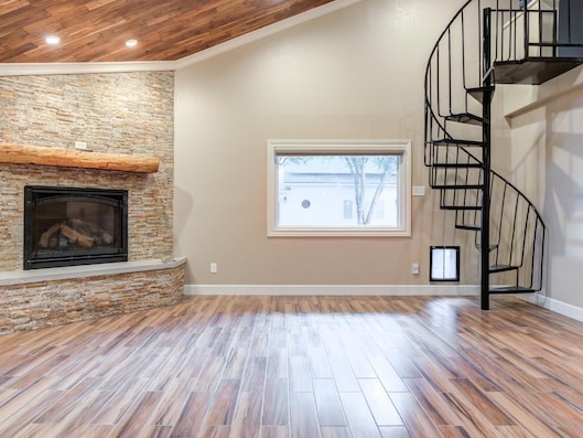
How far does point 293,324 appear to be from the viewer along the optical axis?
146 inches

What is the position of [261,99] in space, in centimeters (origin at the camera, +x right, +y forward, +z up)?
(-41, 501, 162)

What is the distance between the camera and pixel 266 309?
430 centimetres

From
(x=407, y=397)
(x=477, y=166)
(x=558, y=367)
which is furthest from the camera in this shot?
(x=477, y=166)

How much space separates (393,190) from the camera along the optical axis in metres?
5.19

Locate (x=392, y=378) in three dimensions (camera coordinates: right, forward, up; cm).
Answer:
(67, 251, -106)

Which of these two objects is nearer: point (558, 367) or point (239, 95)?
point (558, 367)

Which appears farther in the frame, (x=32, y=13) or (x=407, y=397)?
(x=32, y=13)

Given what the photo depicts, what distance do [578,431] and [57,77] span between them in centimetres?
548

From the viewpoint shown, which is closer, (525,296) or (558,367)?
(558,367)

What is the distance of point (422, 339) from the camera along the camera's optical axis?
11.0 ft

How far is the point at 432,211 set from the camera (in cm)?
510

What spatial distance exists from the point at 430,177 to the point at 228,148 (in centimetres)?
274

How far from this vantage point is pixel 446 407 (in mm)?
2157

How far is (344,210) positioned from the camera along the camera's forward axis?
5.19 m

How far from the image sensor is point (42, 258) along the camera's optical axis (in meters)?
4.06

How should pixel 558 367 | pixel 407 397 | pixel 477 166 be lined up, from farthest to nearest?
pixel 477 166 → pixel 558 367 → pixel 407 397

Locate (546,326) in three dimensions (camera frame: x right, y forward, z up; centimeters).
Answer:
(251, 378, -105)

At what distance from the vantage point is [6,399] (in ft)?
7.09

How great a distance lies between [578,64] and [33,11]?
17.1ft

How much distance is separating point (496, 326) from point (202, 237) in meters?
3.56

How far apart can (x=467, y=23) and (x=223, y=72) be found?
3.37 meters

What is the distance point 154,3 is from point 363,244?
12.2 ft
